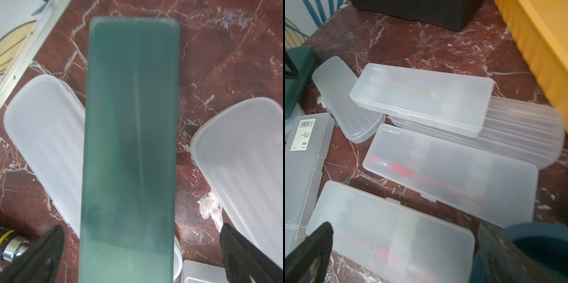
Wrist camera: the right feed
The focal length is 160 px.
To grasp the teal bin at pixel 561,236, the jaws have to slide right.
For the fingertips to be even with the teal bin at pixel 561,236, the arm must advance 0.006 metres.
